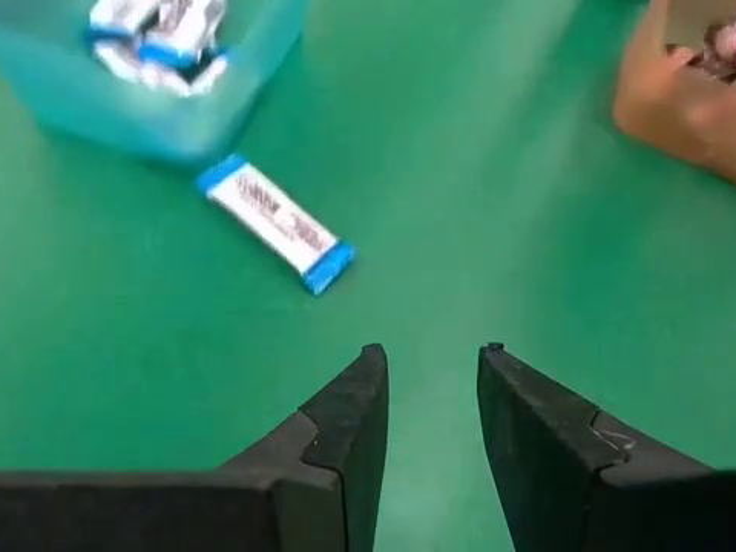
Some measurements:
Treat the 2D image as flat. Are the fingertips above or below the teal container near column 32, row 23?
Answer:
below
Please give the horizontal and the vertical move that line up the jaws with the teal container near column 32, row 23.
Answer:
0.205 meters left and 0.096 meters up
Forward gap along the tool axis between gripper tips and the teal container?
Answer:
about 0.202 meters
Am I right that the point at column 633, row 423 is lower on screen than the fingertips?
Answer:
yes
